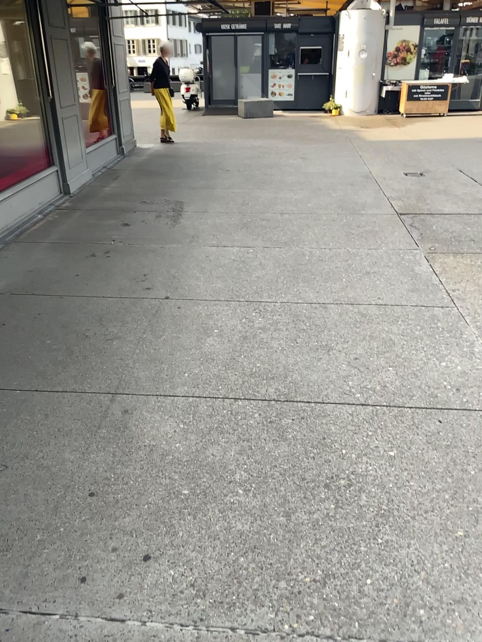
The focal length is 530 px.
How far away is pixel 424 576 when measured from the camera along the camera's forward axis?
1.63 m

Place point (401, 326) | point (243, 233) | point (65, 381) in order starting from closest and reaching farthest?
point (65, 381)
point (401, 326)
point (243, 233)

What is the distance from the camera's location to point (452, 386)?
8.43 feet

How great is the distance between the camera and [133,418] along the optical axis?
2.36 m

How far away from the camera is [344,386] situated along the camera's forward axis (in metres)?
2.58

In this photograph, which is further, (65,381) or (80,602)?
(65,381)

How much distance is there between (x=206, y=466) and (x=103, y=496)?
400 millimetres

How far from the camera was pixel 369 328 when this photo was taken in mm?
3125

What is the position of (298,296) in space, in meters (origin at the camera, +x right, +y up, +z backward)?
(0.39, 0.12, -3.57)

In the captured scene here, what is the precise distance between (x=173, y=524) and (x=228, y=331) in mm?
1441

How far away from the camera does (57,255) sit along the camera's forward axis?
4.35 m

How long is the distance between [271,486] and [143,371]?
1020mm

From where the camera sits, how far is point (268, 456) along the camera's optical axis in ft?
7.03

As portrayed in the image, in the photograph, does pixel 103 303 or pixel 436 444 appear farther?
pixel 103 303

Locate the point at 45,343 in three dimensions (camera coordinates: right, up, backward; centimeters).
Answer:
(-110, -17, -301)

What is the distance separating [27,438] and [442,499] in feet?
5.42

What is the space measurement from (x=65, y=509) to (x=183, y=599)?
568 mm

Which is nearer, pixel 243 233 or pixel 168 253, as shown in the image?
pixel 168 253

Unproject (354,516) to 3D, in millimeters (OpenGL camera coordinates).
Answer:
(395, -703, -1848)

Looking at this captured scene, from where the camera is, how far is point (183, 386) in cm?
260

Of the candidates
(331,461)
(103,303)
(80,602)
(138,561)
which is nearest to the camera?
(80,602)

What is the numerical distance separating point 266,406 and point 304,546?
79 cm

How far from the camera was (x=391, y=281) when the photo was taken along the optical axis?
3783 mm
